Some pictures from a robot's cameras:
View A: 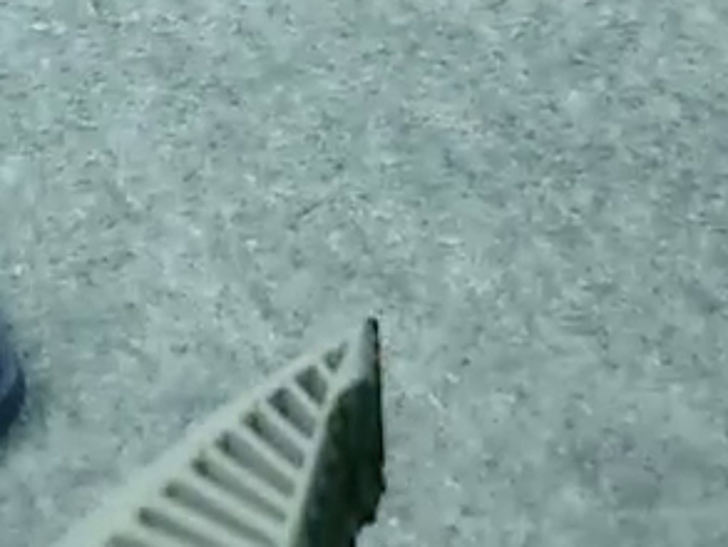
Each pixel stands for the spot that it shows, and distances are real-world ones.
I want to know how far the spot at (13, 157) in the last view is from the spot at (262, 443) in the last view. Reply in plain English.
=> 10.1 centimetres or so.
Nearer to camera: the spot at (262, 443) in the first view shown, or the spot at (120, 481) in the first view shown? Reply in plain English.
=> Should be the spot at (262, 443) in the first view shown.
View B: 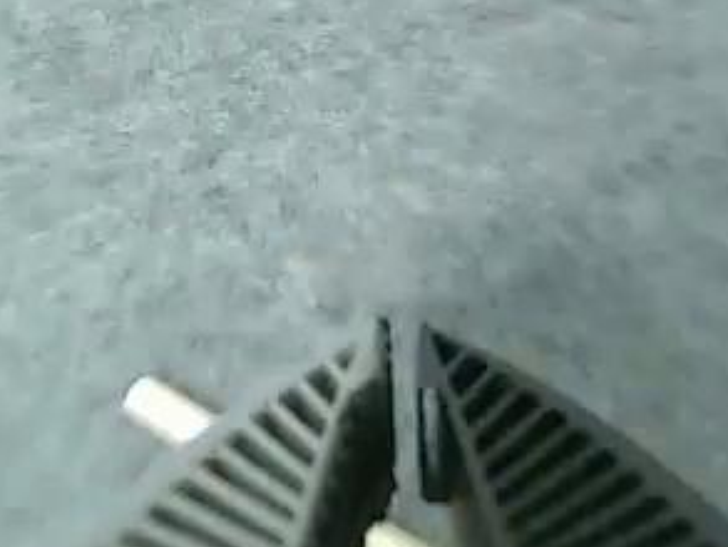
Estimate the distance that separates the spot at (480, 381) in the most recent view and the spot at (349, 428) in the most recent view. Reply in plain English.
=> 1.5 centimetres
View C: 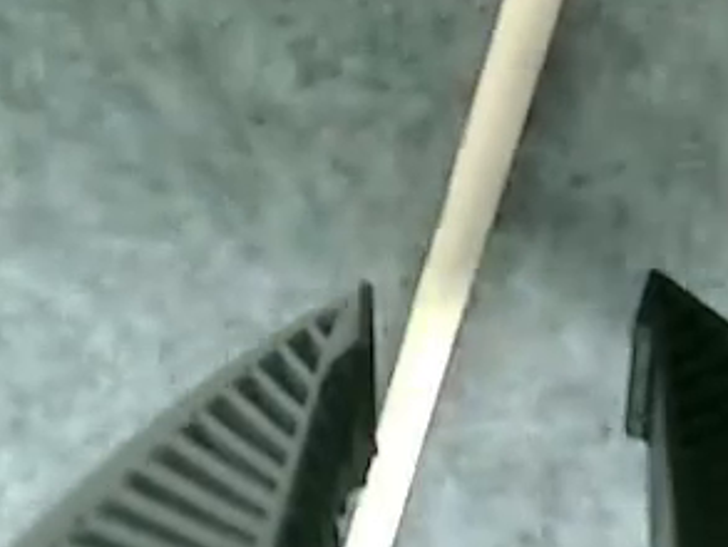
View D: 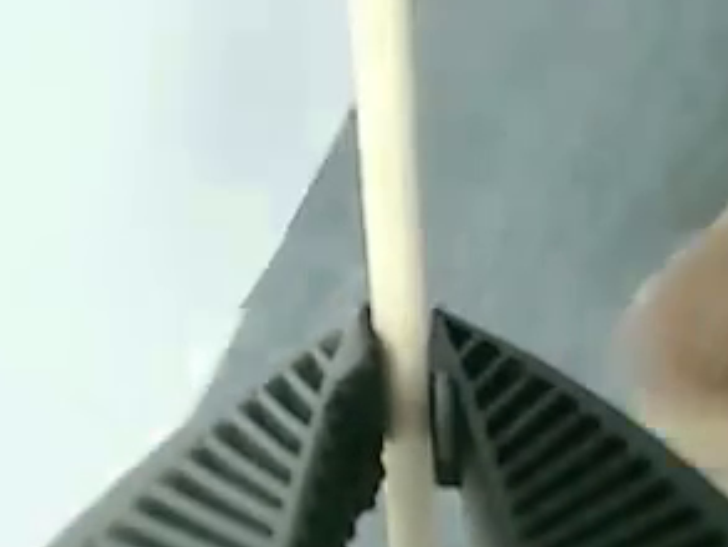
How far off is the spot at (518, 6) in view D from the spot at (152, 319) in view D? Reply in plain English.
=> Around 20.6 centimetres.
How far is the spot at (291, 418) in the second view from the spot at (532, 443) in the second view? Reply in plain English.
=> My estimate is 2.3 centimetres.
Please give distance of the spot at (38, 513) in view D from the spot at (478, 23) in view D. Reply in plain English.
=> Around 27.3 centimetres, point to point.
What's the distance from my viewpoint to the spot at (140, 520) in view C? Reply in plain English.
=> Looks like 9.7 centimetres.
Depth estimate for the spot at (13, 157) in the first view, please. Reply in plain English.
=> Its depth is about 18.6 centimetres.
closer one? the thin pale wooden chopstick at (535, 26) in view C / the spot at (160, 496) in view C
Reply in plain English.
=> The nearer one is the spot at (160, 496) in view C.
